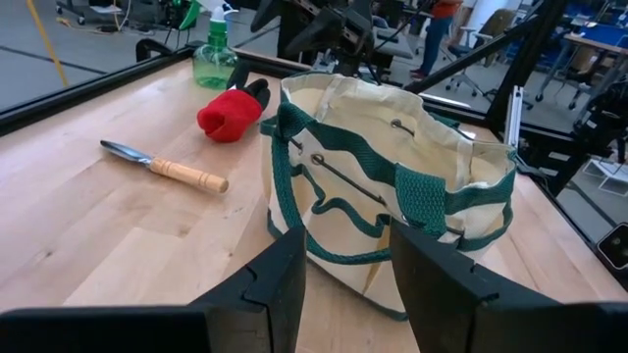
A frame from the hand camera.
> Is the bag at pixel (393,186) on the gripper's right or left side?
right
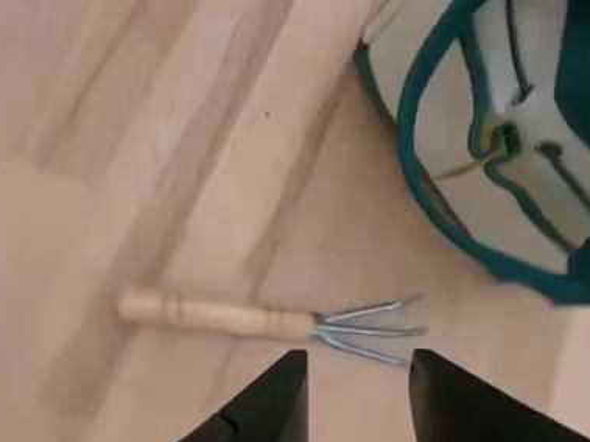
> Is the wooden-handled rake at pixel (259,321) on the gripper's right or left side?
left
